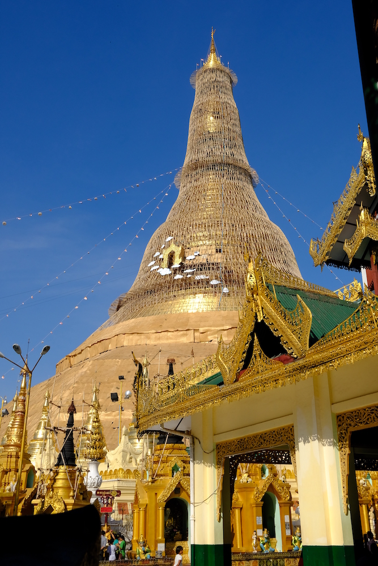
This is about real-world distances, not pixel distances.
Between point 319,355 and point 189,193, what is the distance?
47118 millimetres

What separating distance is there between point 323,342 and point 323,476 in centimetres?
212

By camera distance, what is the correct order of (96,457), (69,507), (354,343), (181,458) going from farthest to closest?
(96,457), (181,458), (69,507), (354,343)

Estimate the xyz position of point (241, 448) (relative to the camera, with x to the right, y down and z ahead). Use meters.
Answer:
(0.94, 2.95, 9.80)

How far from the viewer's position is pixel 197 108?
57.3 m

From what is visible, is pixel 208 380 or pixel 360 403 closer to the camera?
pixel 360 403

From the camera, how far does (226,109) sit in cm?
5641

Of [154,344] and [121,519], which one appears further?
[154,344]

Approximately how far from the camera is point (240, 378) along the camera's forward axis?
849cm

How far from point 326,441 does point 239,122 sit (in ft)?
172

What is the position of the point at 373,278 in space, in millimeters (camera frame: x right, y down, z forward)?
(3280, -86, 9805)

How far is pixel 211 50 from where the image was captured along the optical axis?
202 feet

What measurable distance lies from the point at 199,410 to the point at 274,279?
252cm

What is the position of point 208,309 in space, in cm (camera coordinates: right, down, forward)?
(161, 219, 4478)

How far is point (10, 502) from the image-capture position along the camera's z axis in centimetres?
1900

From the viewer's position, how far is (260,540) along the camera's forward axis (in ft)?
51.1

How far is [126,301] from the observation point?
169 feet

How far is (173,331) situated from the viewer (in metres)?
42.7

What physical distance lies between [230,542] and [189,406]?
3050 mm

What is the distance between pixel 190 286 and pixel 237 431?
37.1 m

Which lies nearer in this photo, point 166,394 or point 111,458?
point 166,394

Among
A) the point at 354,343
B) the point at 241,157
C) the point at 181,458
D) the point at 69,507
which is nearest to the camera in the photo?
the point at 354,343

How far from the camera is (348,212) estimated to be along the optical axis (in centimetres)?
961
